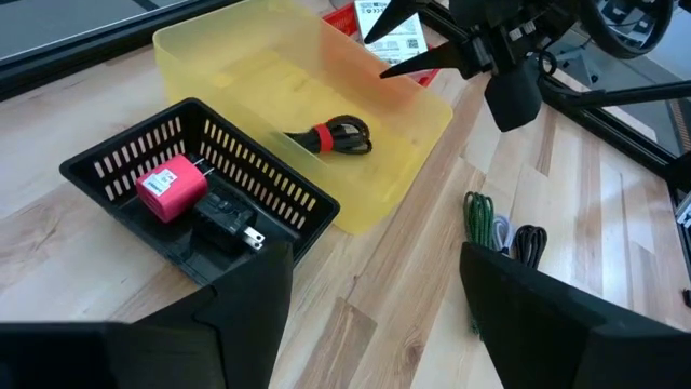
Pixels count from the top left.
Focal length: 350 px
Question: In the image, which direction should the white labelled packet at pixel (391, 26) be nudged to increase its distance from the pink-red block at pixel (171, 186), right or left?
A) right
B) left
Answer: A

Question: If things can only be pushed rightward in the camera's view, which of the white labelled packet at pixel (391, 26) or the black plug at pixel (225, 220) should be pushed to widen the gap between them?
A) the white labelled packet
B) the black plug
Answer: A

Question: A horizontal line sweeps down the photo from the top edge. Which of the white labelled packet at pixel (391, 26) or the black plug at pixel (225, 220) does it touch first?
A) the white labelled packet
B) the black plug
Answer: A

